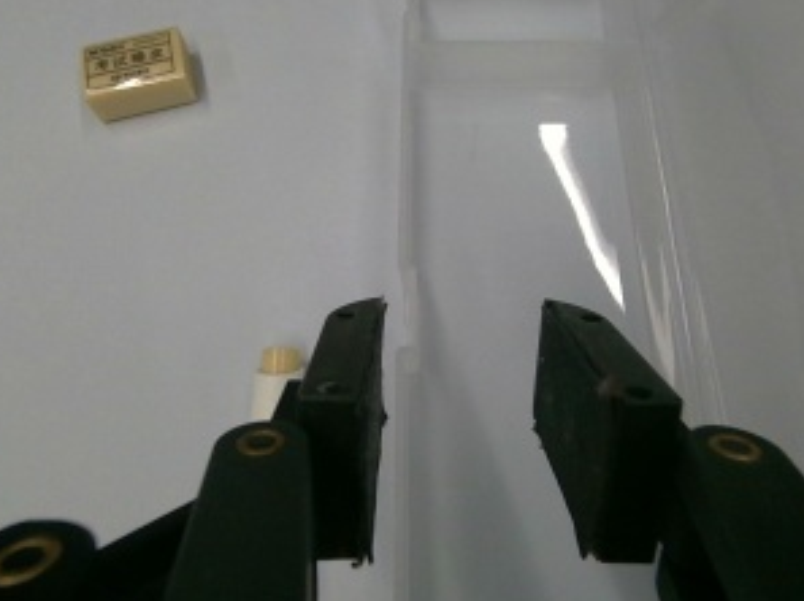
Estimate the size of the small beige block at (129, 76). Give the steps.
Actual size ≈ 3.3 cm
Edge pixels: (85, 86), (191, 63)
Size in pixels = √((191 − 85)² + (86 − 63)²) = 108 px
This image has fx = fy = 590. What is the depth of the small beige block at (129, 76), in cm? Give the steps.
Depth = focal length × actual size ÷ size in pixels = 590 × 3.3 ÷ 108 = 18.0 cm
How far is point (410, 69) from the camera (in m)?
0.197
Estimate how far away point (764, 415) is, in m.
0.153
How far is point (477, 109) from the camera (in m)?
0.191
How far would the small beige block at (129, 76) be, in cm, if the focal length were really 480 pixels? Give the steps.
Depth = focal length × actual size ÷ size in pixels = 480 × 3.3 ÷ 108 = 14.7 cm
